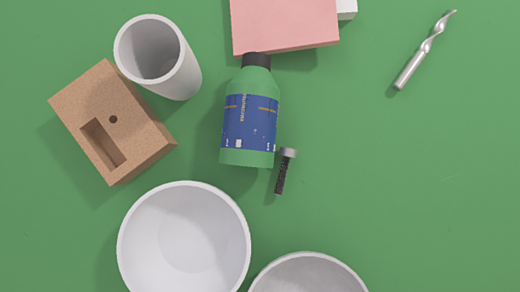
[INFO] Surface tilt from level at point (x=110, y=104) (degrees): 0
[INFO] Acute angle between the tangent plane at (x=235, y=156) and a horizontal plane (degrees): 20
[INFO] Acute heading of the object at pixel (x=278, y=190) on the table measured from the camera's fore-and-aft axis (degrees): 17
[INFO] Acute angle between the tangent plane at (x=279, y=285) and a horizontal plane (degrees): 3
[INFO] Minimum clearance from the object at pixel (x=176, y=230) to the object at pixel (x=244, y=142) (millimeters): 23
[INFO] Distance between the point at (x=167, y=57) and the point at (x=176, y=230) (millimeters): 187
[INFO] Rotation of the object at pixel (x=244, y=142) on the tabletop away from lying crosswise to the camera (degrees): 84
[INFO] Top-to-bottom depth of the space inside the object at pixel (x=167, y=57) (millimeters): 75
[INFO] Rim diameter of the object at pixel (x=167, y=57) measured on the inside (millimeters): 51
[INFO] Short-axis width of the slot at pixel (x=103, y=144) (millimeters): 20
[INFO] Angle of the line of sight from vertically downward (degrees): 2
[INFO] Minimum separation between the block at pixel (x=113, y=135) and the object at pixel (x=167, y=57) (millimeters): 17
